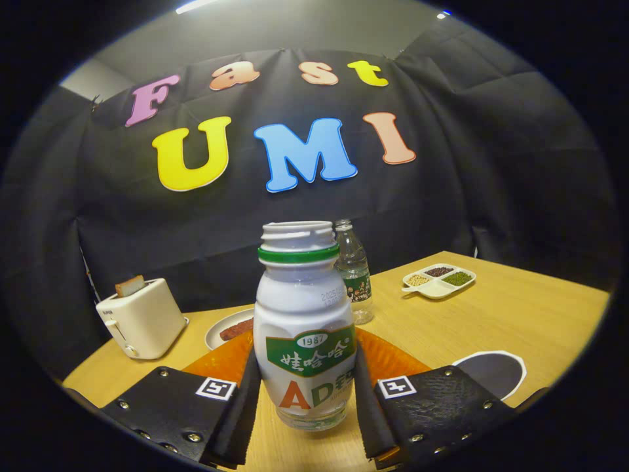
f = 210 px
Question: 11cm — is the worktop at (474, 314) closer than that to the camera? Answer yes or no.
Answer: No.

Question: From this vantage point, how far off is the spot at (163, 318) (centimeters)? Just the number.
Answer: 34.0

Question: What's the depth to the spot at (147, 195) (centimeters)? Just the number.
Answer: 60.1

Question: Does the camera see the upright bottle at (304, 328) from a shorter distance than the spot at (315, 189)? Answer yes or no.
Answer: Yes.

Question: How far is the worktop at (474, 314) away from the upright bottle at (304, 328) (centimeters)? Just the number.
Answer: 36.1

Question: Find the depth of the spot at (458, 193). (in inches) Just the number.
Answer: 32.1

